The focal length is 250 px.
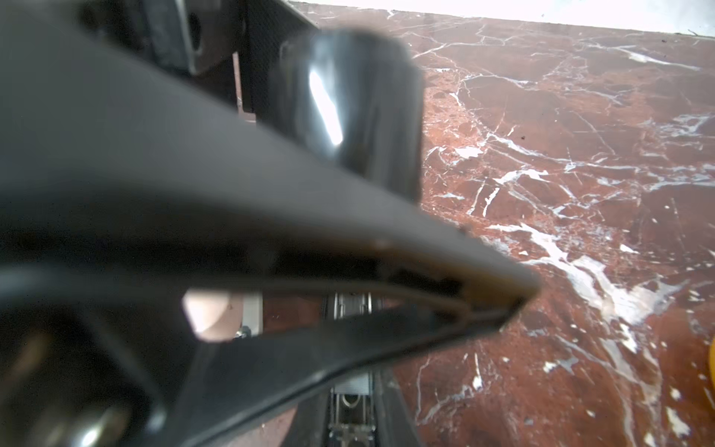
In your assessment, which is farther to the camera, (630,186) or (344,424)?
(630,186)

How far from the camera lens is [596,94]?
0.26 metres

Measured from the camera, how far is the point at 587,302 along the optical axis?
13.7cm

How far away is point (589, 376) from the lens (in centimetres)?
11.7

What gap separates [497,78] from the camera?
30.0cm

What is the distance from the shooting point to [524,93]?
0.28m

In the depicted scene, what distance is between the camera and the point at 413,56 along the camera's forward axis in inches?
14.02

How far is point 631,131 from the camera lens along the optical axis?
222mm

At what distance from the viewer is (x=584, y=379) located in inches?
4.57

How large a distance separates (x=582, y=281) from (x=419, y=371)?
0.354 feet

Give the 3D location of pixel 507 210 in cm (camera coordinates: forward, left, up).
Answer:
(17.9, -11.3, 1.0)

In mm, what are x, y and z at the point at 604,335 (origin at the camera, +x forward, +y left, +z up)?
(126, -129, -52)

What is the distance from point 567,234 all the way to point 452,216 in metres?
0.07

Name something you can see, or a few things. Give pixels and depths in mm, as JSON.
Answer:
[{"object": "stapler", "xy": [210, 315], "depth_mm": 105}]

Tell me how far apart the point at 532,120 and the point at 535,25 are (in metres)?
0.28

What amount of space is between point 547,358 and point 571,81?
308 mm

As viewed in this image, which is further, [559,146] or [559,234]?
[559,146]

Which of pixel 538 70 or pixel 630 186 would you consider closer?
pixel 630 186
